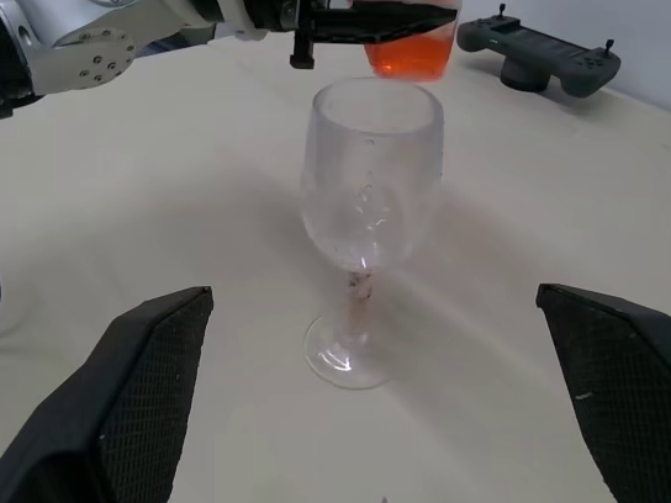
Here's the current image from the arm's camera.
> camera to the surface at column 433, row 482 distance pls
259 millimetres
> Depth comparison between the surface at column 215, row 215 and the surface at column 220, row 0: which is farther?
the surface at column 215, row 215
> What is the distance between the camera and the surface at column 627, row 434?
75 millimetres
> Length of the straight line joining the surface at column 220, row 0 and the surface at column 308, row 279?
197 millimetres
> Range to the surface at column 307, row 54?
265 millimetres
